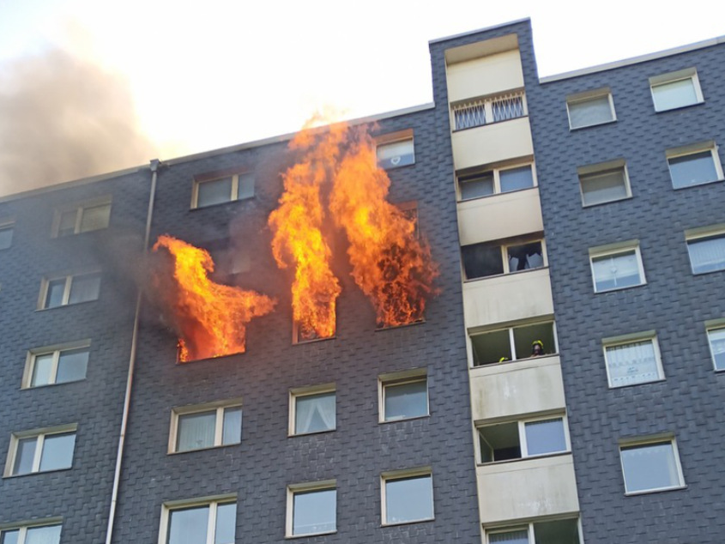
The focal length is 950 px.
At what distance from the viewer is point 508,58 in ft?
98.0

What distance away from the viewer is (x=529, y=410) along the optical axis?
76.9 ft

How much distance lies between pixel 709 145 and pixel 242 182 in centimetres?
1401

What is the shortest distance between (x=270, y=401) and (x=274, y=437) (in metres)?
1.03

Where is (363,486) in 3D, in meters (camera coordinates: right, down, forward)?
(0.02, 5.28, 23.50)

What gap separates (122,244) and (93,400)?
5.12 m

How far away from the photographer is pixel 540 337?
25.0 m

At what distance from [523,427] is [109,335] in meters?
12.6

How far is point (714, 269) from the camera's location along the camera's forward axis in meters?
23.8

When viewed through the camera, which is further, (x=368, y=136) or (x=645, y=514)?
(x=368, y=136)

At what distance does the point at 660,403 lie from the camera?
2224cm

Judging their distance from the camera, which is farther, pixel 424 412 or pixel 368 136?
pixel 368 136

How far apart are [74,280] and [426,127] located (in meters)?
12.0

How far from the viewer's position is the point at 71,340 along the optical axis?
1129 inches

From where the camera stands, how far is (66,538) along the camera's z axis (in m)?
25.2

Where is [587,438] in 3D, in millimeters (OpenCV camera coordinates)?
(5276, 3917, 22274)

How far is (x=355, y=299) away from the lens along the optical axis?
26442 millimetres

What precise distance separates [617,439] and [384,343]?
6.62m

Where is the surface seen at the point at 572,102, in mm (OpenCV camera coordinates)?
(6235, -5026, 28153)

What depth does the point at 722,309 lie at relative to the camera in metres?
23.1

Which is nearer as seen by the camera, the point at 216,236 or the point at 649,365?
the point at 649,365
